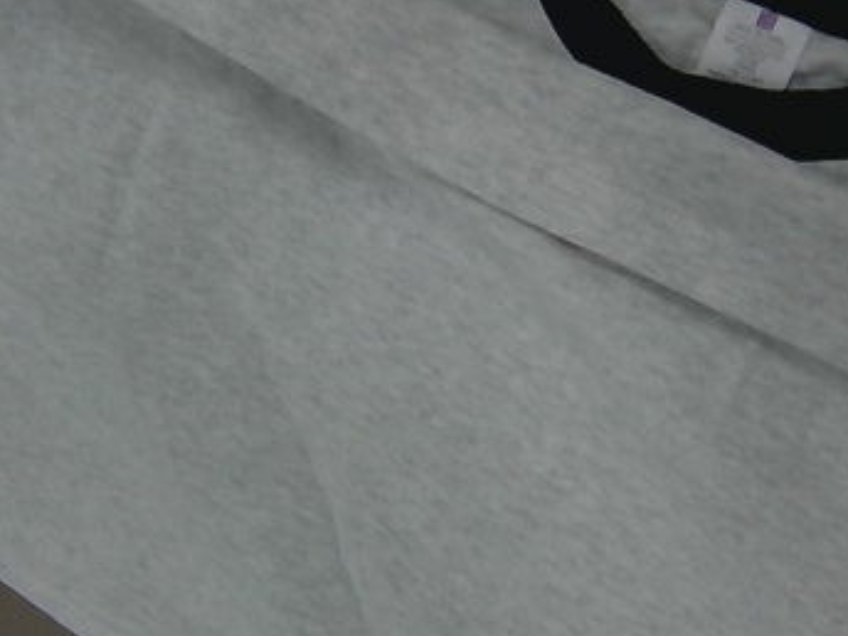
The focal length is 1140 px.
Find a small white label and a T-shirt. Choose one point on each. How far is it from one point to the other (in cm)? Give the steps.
Small white label: at (753, 45), depth: about 33.2 cm
T-shirt: at (550, 462), depth: about 37.1 cm
Offset across the image: about 13.9 cm
Depth offset = 37.1 - 33.2 = 3.9 cm
Total distance = sqrt(offset across the image^2 + depth offset^2) = sqrt(13.9^2 + 3.9^2) = 14.4 cm
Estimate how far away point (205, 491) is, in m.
0.424
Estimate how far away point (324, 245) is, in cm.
39.6
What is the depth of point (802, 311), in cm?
33.4
